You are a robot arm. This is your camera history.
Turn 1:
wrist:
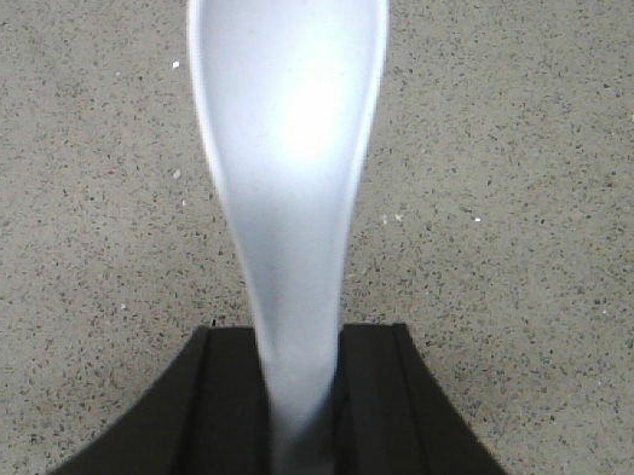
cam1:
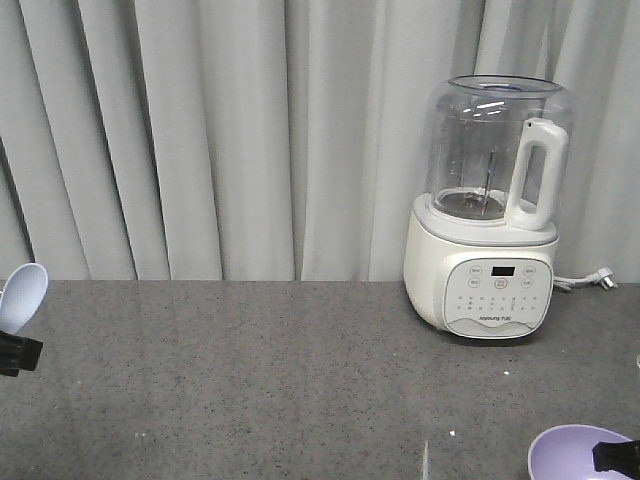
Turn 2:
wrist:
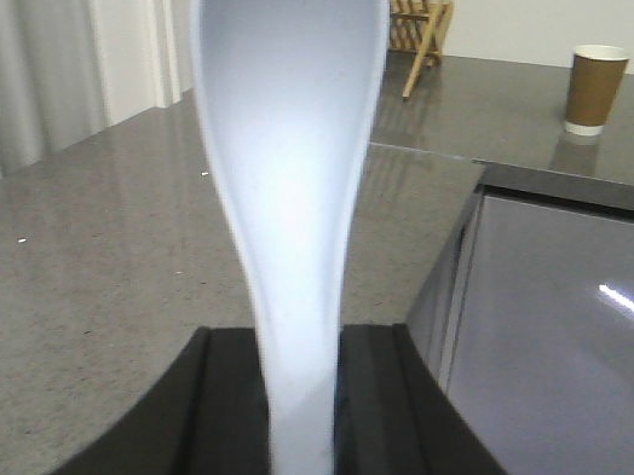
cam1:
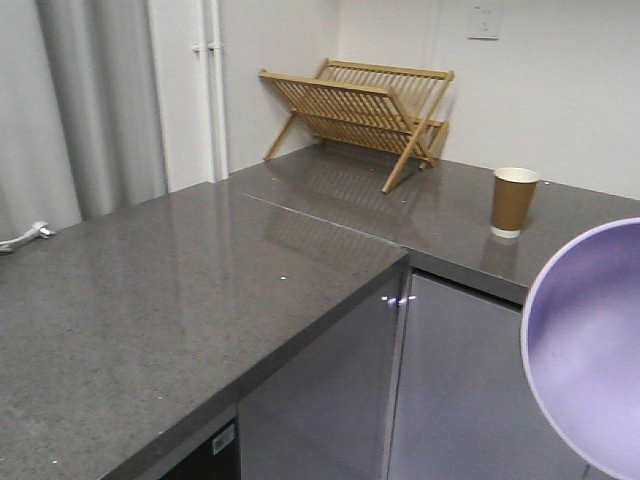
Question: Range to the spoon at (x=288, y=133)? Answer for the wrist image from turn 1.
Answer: 10.2 cm

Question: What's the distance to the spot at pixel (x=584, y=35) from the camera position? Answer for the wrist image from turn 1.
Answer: 38.7 cm

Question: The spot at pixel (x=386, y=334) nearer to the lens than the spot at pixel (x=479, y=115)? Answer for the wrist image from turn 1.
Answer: yes

